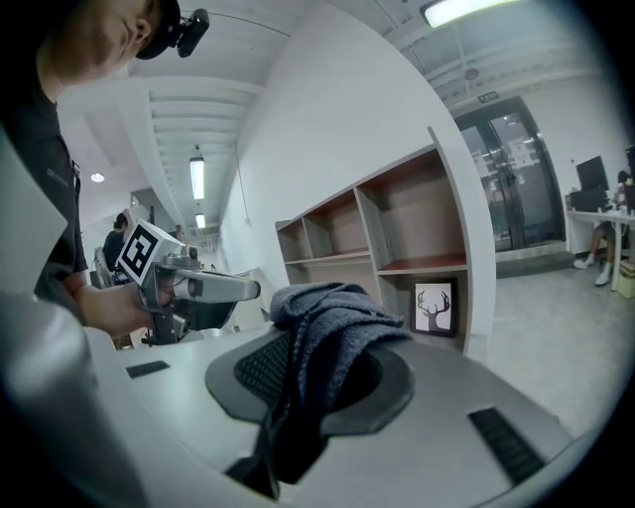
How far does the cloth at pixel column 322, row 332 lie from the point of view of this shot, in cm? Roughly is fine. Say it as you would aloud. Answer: Eight centimetres.
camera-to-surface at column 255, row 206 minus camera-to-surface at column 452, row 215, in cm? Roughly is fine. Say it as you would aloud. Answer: One hundred eighteen centimetres.
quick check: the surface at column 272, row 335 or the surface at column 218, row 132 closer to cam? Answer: The surface at column 272, row 335.
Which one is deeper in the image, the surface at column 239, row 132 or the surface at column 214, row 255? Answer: The surface at column 214, row 255.
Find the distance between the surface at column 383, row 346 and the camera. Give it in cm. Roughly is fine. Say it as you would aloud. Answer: Seven centimetres.
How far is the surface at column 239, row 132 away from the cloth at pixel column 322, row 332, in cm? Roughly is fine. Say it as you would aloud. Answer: Two hundred fifty-five centimetres.
